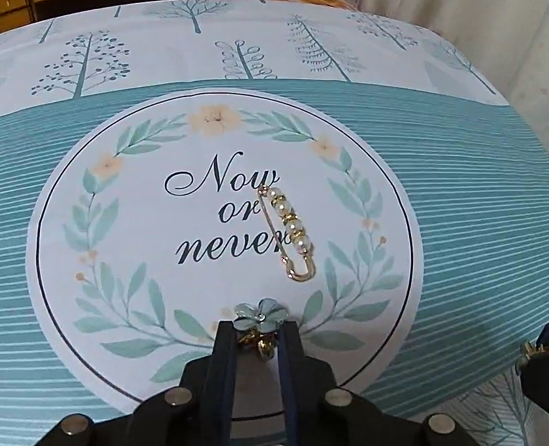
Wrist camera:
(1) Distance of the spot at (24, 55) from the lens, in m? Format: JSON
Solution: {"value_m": 0.234}
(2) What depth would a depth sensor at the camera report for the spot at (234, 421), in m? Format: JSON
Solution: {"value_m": 0.108}
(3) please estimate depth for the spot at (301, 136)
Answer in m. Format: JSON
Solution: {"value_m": 0.202}
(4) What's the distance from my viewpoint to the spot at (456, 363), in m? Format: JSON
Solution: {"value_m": 0.134}
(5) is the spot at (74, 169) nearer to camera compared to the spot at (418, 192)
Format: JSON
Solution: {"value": true}
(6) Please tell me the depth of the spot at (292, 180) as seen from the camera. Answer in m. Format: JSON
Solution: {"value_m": 0.180}
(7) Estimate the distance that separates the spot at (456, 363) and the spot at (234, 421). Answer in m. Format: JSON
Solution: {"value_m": 0.105}
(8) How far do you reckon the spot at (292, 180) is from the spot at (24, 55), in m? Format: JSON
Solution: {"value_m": 0.298}
